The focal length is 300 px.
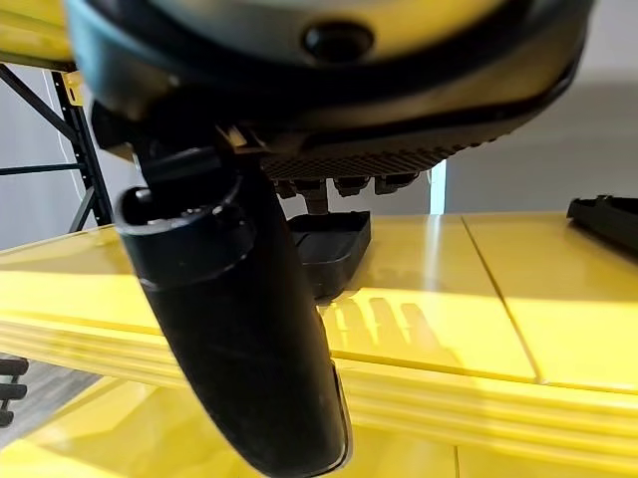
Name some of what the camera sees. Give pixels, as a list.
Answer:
- plain grey wall [538,148]

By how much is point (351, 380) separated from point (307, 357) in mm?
127

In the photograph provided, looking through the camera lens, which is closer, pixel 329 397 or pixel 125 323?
pixel 329 397

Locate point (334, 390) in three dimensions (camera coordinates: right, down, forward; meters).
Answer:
(0.005, 0.041, 0.086)

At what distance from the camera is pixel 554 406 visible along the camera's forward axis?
0.155 meters

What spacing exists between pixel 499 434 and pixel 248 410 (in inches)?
6.33

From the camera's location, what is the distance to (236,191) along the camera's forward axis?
59mm

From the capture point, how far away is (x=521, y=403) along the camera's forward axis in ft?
0.520

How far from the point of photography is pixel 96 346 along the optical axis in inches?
9.93

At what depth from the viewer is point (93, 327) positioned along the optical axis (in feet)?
0.846

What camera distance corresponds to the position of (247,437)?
0.074 m

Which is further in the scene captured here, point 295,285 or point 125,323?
point 125,323

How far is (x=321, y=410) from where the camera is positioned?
0.262 feet

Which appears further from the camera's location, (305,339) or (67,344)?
(67,344)

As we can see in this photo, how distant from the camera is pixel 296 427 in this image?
0.249 feet

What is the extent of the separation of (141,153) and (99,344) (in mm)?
261

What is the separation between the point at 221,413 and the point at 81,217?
92.7 centimetres

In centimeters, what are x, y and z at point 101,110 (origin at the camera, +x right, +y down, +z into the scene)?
(-3.9, -2.5, 5.5)
